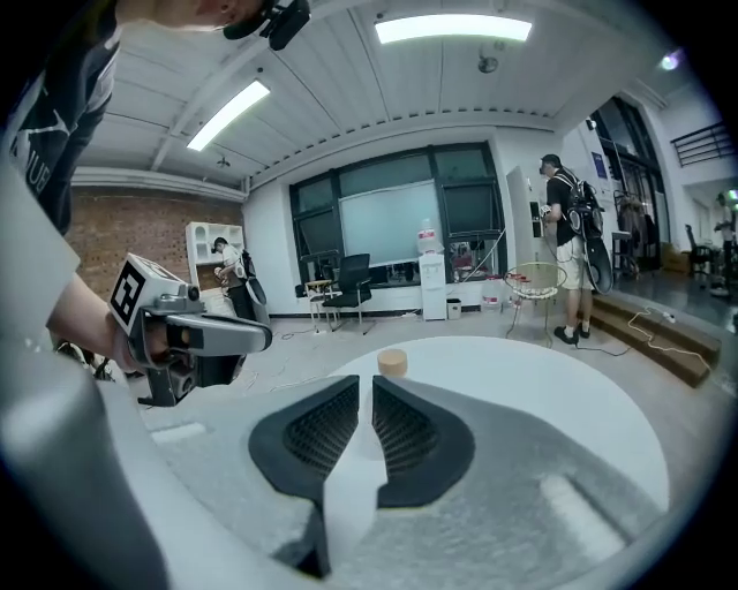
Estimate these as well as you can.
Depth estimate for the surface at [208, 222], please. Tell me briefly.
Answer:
Looking through the camera, the surface at [208, 222] is about 7.7 ft away.
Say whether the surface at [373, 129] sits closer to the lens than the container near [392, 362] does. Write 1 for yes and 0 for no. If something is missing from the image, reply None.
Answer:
0
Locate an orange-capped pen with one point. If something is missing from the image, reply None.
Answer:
None
